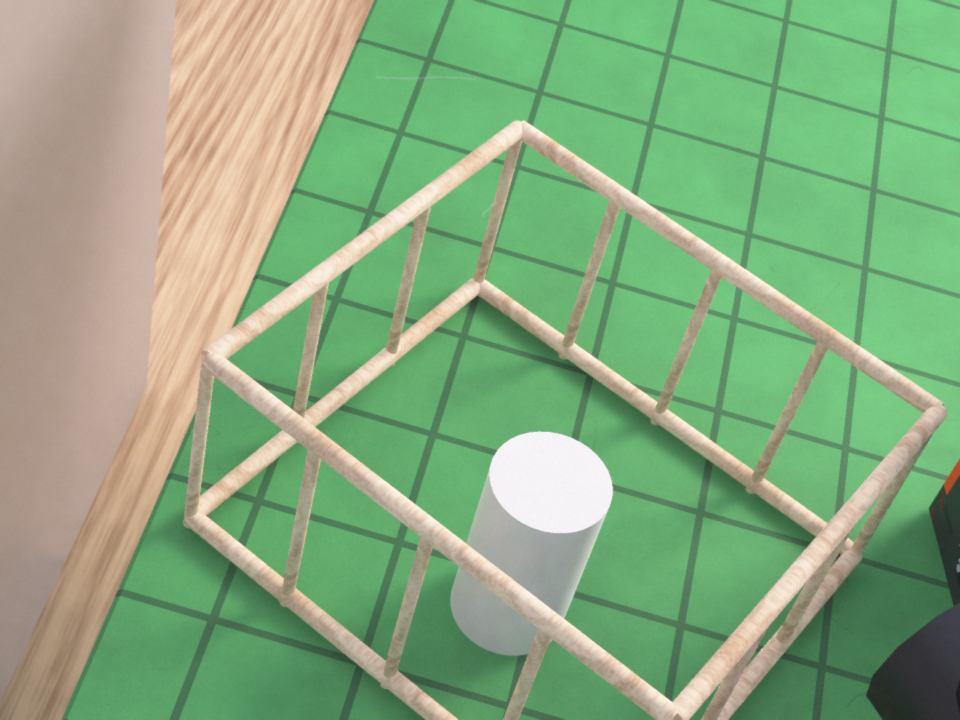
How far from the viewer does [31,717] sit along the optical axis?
4.814ft

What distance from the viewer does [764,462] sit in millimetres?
706

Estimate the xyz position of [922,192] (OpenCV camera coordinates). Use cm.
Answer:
(20.6, -7.8, 85.8)

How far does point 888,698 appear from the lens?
0.496m

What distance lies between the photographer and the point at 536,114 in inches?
33.21

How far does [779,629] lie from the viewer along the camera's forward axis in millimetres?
673

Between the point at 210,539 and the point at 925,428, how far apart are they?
252 mm

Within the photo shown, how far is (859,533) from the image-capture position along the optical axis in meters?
0.696

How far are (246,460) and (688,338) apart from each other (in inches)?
6.75

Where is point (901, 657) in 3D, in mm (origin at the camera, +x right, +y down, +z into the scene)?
(112, 79, 491)

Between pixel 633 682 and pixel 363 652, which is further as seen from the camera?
pixel 363 652

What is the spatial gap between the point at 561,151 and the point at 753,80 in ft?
0.767

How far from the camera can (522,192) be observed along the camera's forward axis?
0.808 meters

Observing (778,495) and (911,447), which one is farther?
(778,495)

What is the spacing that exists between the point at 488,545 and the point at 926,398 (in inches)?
6.34

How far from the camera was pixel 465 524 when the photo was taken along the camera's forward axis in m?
0.685

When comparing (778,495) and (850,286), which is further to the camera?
(850,286)
